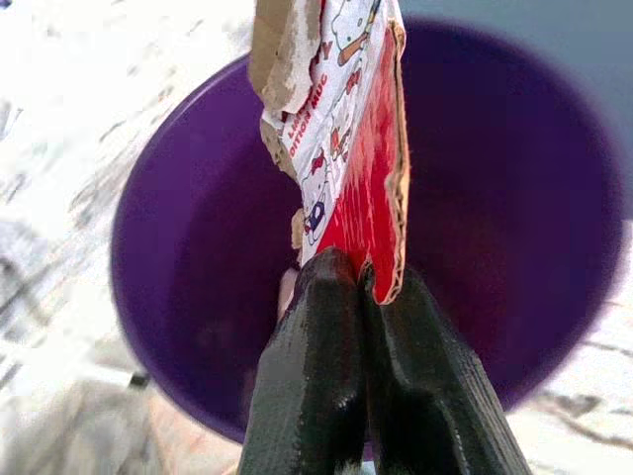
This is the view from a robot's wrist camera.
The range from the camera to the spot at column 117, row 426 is 80.3 centimetres.
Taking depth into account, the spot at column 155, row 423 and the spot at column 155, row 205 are 67.7 centimetres apart.
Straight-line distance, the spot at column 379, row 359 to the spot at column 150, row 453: 87.1 centimetres.
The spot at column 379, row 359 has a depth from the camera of 6.5 centimetres.
